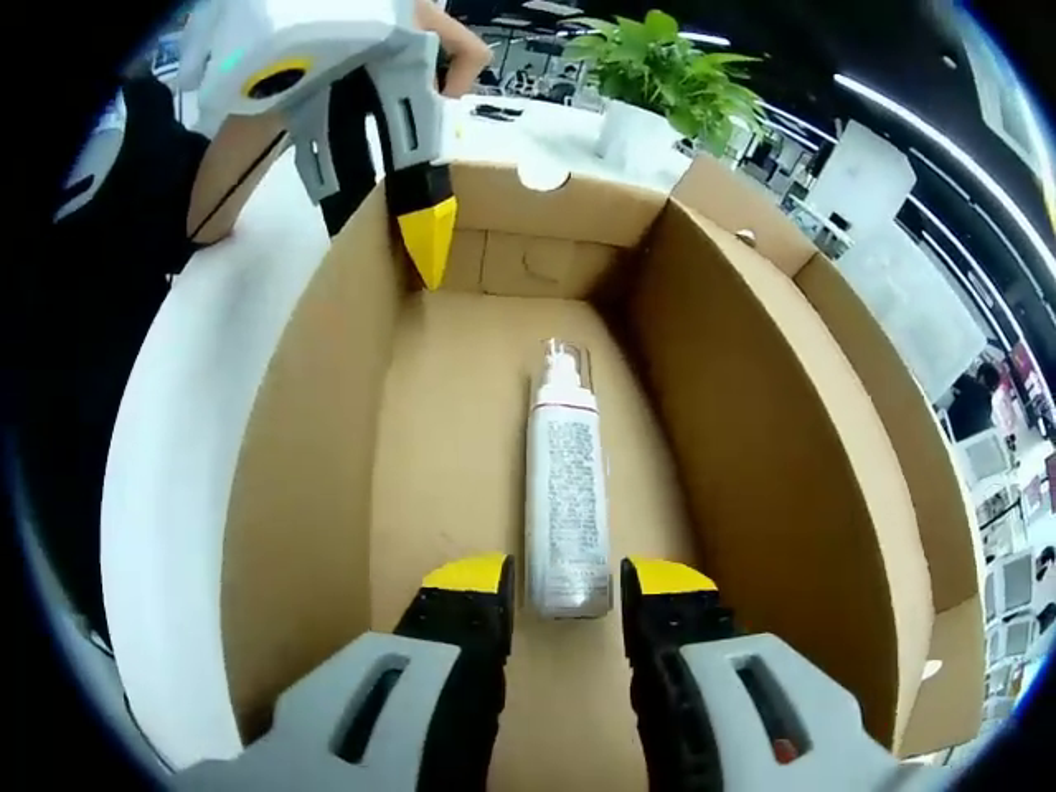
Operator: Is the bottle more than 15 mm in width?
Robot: yep
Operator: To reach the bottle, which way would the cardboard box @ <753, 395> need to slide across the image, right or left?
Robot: left
